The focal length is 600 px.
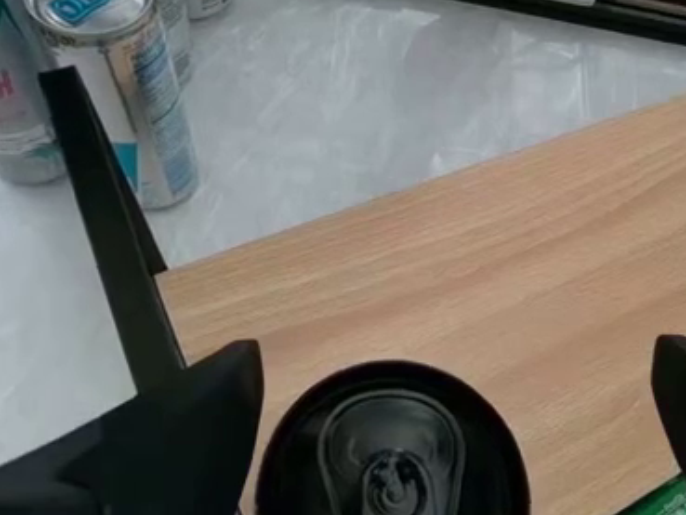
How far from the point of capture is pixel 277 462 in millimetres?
114

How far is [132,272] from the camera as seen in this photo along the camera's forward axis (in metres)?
0.16

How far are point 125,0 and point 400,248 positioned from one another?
0.17 meters

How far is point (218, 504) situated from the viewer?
3.40 inches

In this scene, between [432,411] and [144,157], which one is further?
[144,157]

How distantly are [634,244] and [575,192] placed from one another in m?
0.05

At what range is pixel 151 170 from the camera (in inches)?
13.45

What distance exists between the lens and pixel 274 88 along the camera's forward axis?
431mm

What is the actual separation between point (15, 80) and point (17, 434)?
17.5cm

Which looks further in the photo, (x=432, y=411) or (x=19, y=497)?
(x=432, y=411)

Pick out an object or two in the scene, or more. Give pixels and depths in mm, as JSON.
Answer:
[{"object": "black can", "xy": [393, 480], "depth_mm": 113}]

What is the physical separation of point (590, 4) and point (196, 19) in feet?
1.01

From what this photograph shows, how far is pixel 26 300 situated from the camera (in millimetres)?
349

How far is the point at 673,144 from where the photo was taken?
372 mm

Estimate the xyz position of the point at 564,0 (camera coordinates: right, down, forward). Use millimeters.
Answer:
(179, -207, 472)

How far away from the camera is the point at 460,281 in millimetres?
318

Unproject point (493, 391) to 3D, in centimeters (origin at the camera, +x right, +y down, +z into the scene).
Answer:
(7.5, 6.6, 29.2)
